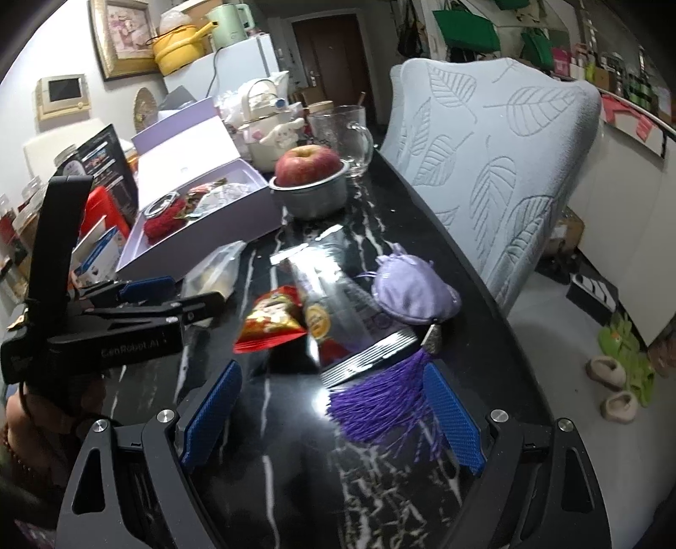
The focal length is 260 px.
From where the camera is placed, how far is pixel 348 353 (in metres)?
0.165

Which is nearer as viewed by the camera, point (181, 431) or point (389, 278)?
point (181, 431)

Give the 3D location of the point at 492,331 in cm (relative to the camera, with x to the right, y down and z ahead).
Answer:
(11.8, 3.2, 16.4)

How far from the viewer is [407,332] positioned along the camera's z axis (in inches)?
6.34

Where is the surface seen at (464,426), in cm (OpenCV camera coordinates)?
(4.4, 4.6, 7.0)

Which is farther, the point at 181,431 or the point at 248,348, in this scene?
the point at 248,348

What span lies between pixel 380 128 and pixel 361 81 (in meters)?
0.789

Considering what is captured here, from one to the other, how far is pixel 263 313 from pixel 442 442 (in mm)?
141

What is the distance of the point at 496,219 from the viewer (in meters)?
0.290

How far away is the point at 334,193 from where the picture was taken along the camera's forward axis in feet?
0.907

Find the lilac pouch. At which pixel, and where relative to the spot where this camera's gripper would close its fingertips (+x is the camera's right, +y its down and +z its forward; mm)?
(412, 292), offset (48, -34, 26)

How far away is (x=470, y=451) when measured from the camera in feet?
0.207

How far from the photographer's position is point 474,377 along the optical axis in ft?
0.477

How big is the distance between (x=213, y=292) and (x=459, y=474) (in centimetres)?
20.1

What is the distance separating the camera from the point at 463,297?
0.191m

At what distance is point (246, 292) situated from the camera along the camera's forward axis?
24.3cm

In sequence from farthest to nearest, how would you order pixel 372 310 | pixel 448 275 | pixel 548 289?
pixel 548 289 > pixel 448 275 > pixel 372 310

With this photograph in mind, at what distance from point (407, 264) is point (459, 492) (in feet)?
0.487

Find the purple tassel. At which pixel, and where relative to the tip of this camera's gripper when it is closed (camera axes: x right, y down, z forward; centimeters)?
(380, 401), offset (2.8, 3.2, 1.6)
